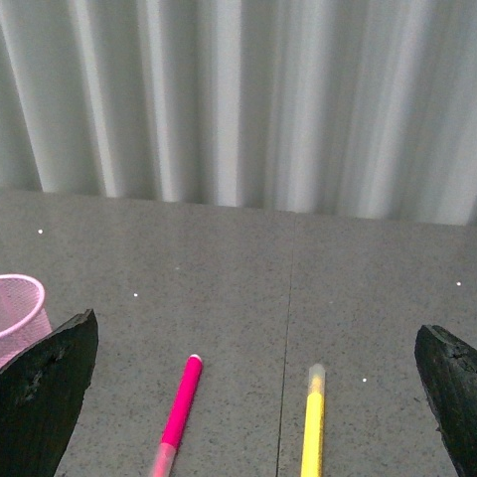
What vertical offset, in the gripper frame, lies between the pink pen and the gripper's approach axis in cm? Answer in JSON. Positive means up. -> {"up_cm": -23.2}
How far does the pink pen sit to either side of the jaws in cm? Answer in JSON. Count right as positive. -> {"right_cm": -5.3}
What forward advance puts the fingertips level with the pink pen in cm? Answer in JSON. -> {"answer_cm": 12.5}
